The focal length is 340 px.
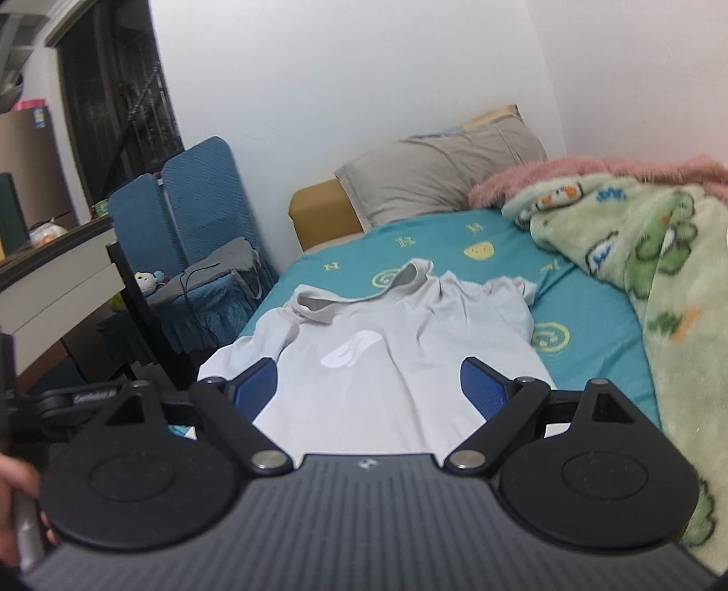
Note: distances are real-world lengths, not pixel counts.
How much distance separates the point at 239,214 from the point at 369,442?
3.934 feet

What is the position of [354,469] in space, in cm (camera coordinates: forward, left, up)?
(5.3, 0.3, -3.3)

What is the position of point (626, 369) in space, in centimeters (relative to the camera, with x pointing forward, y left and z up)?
(29.2, -29.1, -10.0)

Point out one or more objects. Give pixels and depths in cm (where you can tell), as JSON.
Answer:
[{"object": "pale grey T-shirt", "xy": [391, 363], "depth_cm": 40.7}, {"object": "worktop", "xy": [58, 268]}, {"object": "blue chair", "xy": [200, 227], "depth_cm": 130.2}, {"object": "green patterned blanket", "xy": [645, 254], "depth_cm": 34.2}, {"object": "pillow", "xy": [442, 176], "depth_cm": 97.3}]

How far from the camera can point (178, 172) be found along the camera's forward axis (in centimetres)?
122.2

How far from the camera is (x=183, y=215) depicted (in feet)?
4.21

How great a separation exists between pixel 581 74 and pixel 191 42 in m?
1.50

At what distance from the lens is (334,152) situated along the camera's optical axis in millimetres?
1192

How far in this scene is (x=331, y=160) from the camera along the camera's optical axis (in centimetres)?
120.5

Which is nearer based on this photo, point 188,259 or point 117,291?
point 117,291

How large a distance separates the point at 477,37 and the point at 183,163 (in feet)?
4.20

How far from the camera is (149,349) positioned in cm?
108.7

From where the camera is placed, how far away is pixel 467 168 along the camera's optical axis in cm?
96.2

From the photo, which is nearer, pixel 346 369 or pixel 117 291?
pixel 346 369

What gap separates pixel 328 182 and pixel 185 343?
78.1cm

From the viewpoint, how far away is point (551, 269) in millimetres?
527

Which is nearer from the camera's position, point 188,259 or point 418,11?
point 418,11

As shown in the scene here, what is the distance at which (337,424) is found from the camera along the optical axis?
34.1 cm
